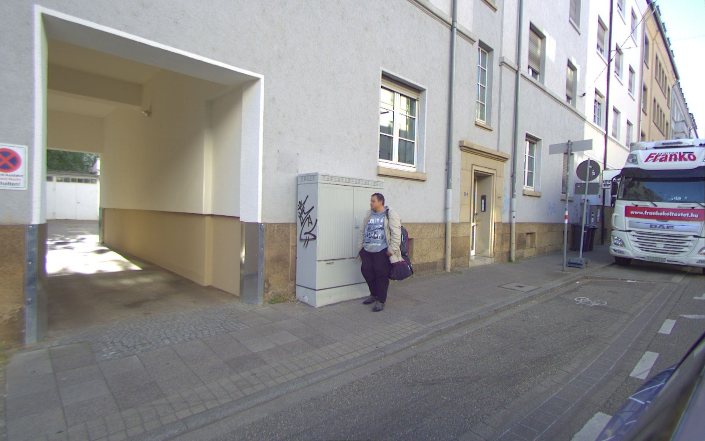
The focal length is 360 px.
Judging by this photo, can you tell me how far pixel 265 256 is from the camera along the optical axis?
511cm

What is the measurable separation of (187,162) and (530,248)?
34.7 feet

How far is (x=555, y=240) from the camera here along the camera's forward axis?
1335cm

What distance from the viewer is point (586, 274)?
8.87 meters

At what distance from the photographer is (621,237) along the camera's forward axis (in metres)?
10.9

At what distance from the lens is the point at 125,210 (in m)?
10.5

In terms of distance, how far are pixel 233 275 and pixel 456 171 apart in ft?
17.9

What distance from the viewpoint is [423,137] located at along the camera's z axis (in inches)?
306

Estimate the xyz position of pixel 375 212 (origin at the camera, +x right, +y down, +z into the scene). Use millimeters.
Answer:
(405, -46, 5304)

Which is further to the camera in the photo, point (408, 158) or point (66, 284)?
point (408, 158)

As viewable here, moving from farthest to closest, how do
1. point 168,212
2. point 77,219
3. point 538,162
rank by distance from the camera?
point 77,219 > point 538,162 > point 168,212

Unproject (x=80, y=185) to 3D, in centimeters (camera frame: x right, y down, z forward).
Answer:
(-1779, -200, 2430)

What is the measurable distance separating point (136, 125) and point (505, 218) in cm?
1025

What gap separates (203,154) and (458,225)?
5775 millimetres

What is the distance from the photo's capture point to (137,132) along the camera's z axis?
9.28 meters

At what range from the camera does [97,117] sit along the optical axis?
1231cm

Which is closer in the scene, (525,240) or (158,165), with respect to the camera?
(158,165)

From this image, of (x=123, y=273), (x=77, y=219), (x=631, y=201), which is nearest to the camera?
(x=123, y=273)

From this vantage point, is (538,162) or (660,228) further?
(538,162)

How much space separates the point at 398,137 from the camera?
8106 millimetres

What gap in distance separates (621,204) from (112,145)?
611 inches

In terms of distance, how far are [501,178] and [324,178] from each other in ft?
22.4

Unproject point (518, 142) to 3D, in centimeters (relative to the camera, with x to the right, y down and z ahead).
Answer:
(497, -206, 1063)
